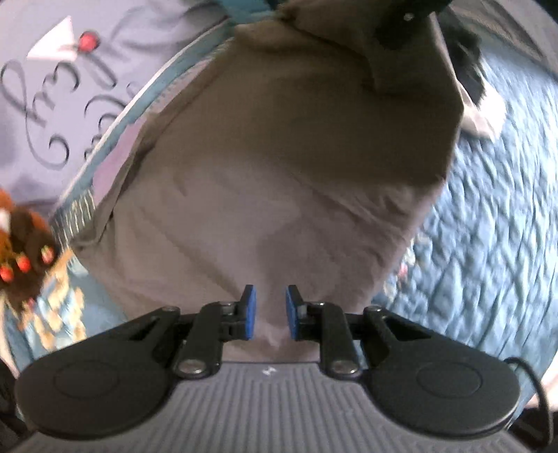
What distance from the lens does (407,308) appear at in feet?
0.577

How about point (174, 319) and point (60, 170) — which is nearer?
point (174, 319)

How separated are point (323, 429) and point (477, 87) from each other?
1.062ft

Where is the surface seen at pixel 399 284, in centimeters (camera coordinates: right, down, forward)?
(9.5, 3.9, 18.5)

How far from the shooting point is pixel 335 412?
47 mm

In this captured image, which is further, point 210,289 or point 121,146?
point 121,146

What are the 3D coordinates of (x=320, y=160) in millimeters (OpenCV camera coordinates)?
(36, -59, 209)

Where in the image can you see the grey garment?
(279,156)

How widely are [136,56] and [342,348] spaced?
53.2 centimetres

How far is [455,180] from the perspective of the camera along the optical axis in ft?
0.649

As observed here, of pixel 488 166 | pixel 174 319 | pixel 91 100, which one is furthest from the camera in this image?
pixel 91 100

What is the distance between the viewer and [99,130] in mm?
397

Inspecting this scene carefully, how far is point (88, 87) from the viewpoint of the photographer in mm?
336

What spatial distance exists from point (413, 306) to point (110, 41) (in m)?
0.582

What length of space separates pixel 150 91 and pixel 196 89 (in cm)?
24.9

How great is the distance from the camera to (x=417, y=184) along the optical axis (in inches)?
7.44

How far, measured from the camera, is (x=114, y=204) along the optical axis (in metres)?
0.247

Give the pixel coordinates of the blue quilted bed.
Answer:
[505, 194]

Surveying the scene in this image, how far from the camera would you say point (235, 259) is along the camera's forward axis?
0.709 feet
